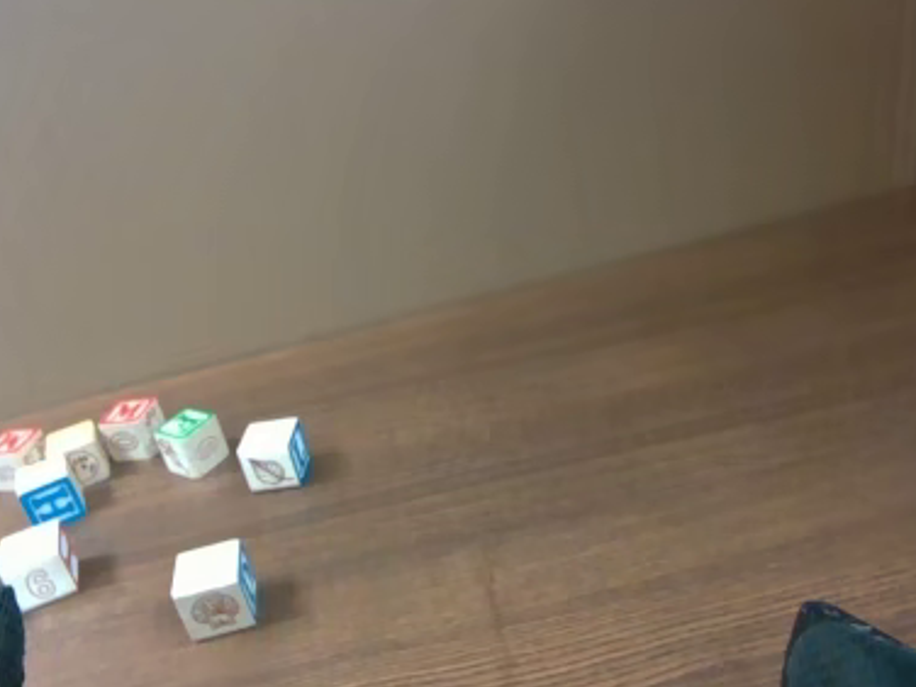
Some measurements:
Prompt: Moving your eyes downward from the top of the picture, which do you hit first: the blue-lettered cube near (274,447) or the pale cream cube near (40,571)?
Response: the blue-lettered cube

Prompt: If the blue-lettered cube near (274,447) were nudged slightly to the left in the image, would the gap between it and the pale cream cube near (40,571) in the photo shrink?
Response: yes

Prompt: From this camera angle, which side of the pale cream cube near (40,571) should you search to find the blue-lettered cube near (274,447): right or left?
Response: right

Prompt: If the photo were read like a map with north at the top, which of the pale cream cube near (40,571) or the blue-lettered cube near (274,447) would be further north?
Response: the blue-lettered cube

